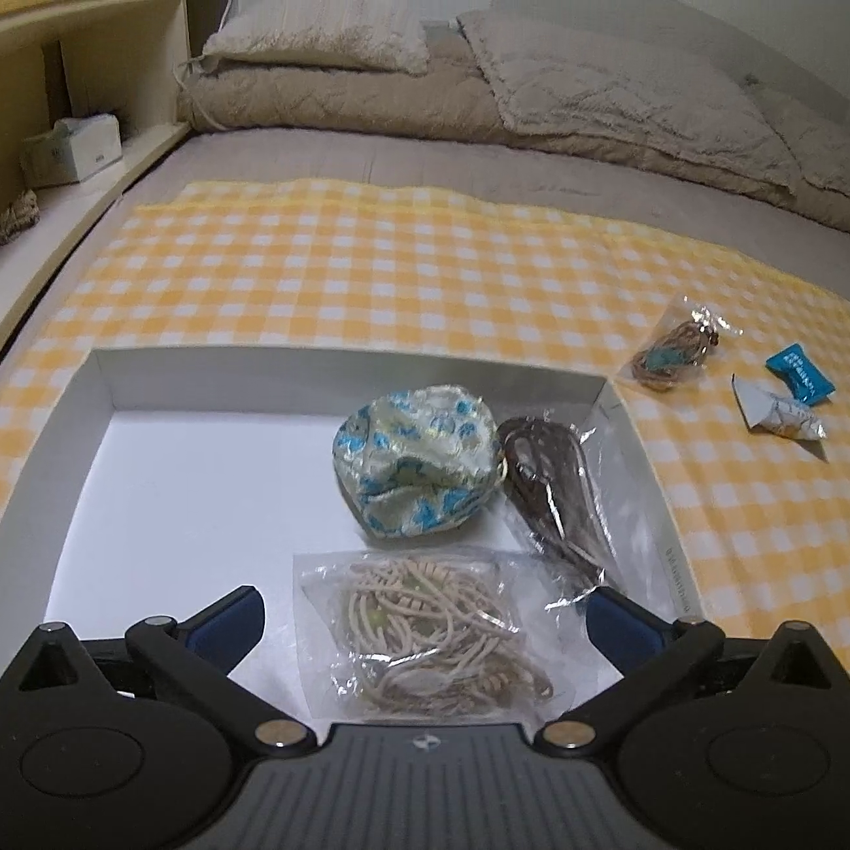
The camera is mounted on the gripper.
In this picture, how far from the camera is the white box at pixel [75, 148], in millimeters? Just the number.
400
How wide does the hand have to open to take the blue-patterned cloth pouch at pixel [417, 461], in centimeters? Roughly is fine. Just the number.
8
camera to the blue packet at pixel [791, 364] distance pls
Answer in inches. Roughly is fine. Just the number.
15
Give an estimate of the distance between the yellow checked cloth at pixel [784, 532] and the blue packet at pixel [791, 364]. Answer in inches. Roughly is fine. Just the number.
8
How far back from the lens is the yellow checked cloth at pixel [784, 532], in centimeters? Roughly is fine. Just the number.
28
